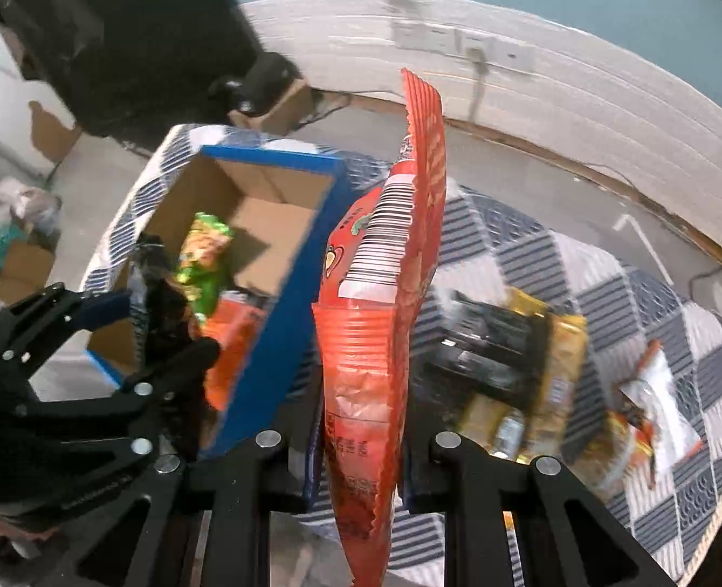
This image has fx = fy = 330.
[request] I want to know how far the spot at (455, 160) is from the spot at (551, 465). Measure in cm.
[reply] 89.5 cm.
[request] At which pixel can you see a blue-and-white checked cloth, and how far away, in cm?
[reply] (641, 312), 28.1 cm
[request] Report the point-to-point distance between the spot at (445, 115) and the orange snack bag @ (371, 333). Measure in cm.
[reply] 96.2 cm.
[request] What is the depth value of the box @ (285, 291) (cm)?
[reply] 27.2 cm.
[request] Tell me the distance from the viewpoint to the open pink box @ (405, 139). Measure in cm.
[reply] Not in frame.
